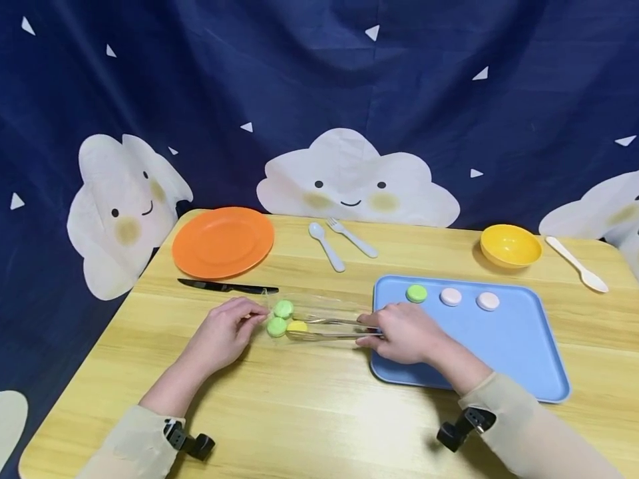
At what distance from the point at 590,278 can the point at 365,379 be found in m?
0.490

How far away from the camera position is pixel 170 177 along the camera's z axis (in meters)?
0.801

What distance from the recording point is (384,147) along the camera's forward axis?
56.9cm

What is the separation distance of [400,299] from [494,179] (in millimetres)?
317

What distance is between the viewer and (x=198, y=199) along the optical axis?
2.618 ft

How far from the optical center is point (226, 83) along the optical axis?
516mm

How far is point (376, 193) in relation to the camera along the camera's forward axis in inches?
26.20

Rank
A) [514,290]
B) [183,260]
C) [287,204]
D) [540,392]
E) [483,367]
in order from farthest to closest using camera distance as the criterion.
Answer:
[287,204], [183,260], [514,290], [540,392], [483,367]

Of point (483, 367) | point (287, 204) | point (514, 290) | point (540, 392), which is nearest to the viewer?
point (483, 367)

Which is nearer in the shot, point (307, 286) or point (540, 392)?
point (540, 392)

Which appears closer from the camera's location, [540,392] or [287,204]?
[540,392]

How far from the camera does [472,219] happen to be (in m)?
0.690

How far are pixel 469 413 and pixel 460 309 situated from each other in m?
0.229

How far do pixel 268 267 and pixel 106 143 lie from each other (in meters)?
0.390

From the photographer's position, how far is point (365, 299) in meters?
0.595

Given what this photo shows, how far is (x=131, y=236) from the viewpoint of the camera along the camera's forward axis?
646 mm

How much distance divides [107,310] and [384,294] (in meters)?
0.518

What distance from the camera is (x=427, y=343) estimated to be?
1.369 feet

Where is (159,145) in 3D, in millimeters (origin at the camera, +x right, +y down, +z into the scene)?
(-347, -226, 687)

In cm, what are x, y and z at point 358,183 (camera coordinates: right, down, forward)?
(8.2, -13.2, 65.6)

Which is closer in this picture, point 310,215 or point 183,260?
point 183,260

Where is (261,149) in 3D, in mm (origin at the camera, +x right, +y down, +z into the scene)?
(-113, -196, 613)

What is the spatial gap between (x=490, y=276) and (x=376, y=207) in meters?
0.279
